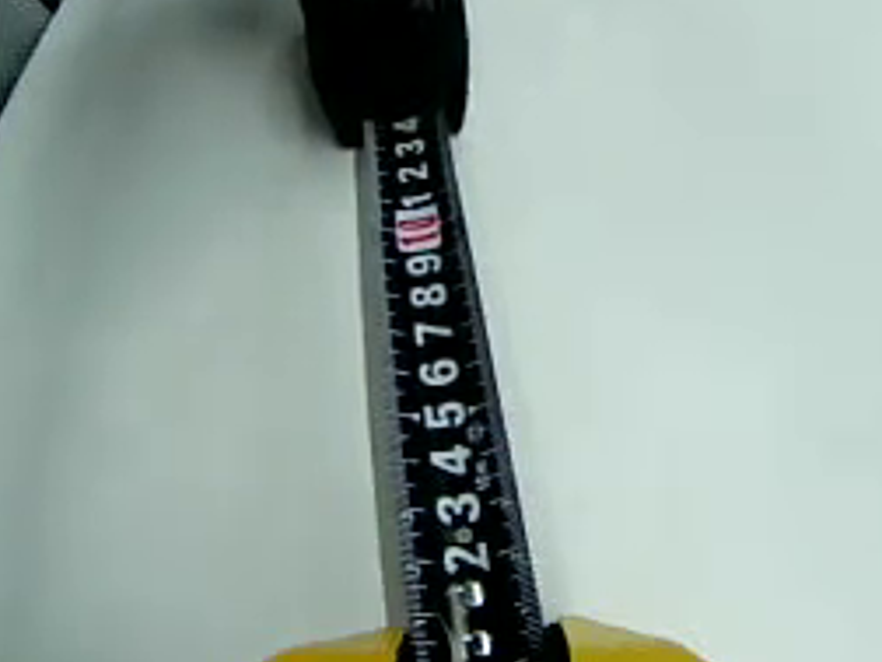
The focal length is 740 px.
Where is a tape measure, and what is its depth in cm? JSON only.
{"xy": [449, 474], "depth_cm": 13.9}
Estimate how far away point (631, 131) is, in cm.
20.9
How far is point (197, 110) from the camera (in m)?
0.23
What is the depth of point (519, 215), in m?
0.19
